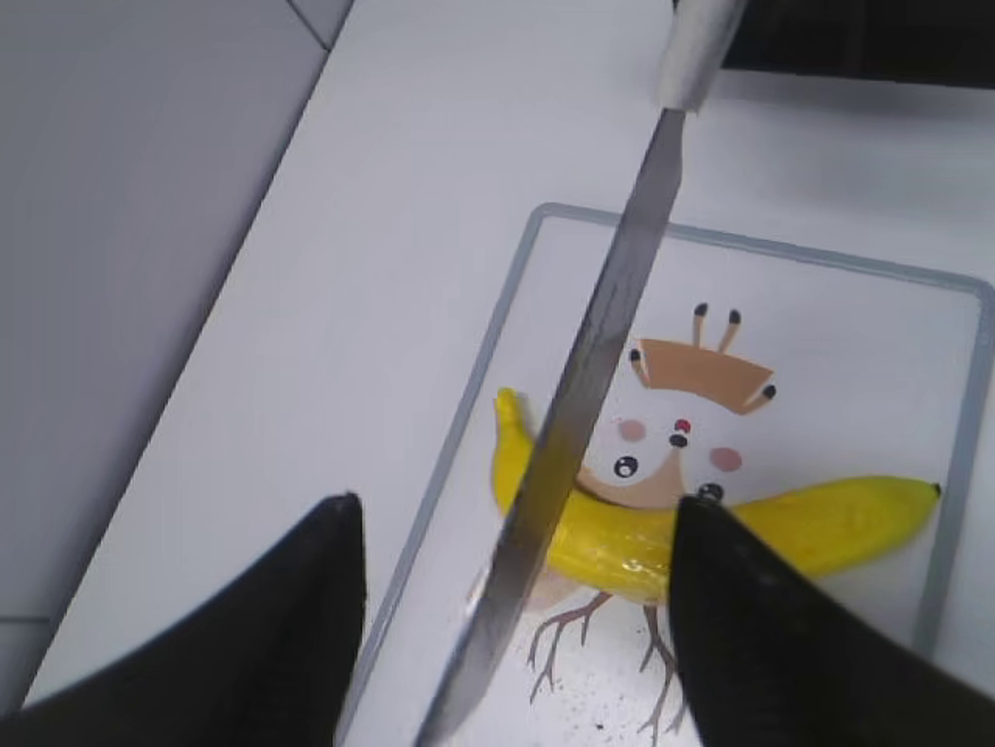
Input: remaining end effector advance to the plastic banana at x=824, y=525? Use a full sentence.
Output: The along-axis distance from the fingertips to the plastic banana at x=824, y=525 works out to 0.150 m.
Input: How far sideways must you move the gripper to be aligned with the plastic banana at x=824, y=525? Use a full sentence.
Output: Laterally, the plastic banana at x=824, y=525 lies away from the gripper tips by 0.120 m right.
